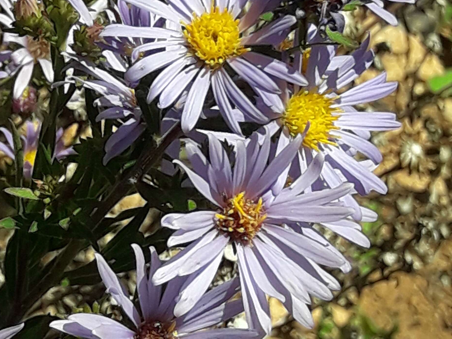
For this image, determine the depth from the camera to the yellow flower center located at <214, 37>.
16.2 cm
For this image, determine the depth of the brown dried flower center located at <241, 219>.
15.9 cm
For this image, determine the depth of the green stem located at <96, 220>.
17.0 cm
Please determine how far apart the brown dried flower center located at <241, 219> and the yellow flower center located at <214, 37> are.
2.8 cm
